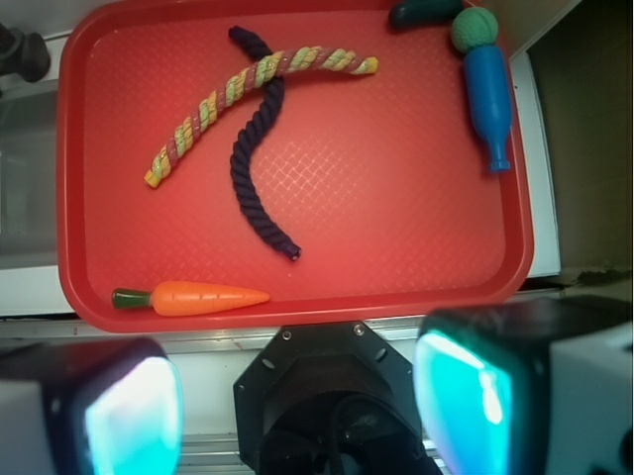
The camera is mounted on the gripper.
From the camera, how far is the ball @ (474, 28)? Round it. 27 centimetres.
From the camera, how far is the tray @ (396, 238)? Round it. 29 centimetres.
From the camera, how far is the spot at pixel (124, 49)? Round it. 30 centimetres.
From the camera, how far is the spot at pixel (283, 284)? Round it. 29 centimetres.
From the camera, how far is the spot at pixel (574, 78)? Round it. 26 centimetres.
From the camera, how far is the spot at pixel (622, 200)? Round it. 23 centimetres.
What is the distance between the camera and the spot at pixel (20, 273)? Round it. 30 centimetres.
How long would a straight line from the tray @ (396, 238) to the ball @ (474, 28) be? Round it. 20 centimetres.
